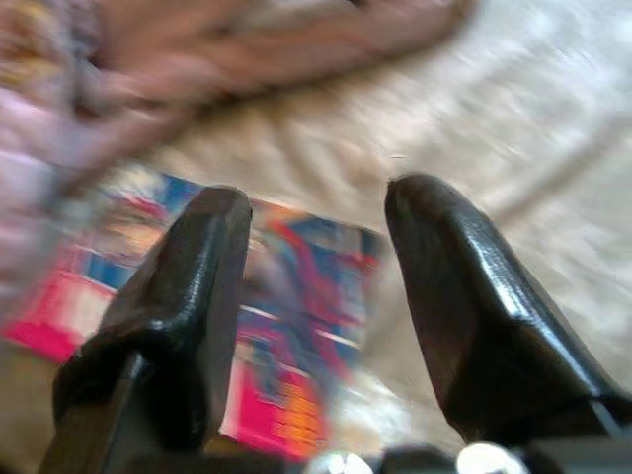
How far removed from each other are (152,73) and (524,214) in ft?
1.014

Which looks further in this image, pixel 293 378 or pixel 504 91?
pixel 504 91

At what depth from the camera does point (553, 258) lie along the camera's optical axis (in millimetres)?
286

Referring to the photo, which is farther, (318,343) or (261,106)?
(261,106)

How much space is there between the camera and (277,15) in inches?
12.09

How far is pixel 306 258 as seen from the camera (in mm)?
264

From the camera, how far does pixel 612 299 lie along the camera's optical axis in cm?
27.1

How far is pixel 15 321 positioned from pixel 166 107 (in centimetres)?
18.4

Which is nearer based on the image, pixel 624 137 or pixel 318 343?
pixel 318 343

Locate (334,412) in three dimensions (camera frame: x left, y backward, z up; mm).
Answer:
(-9, -225, -101)

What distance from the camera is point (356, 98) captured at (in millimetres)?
355

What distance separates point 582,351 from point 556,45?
43.7cm

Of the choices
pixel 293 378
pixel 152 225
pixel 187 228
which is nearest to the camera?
pixel 187 228

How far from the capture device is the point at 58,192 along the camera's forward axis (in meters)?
0.276

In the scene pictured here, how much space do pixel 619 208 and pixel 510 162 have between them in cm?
8.7

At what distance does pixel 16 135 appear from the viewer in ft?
0.839

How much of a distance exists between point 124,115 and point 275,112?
12.0 centimetres

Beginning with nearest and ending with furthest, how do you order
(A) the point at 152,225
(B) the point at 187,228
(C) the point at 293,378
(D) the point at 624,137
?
(B) the point at 187,228 < (C) the point at 293,378 < (A) the point at 152,225 < (D) the point at 624,137

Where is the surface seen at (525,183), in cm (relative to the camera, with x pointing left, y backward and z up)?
(-16.5, -31.4, 4.1)

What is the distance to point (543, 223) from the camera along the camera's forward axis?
11.76 inches

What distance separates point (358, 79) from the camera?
14.39 inches

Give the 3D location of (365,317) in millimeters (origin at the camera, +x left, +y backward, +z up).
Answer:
(-30, -247, -52)

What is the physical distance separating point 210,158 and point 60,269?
13.4cm
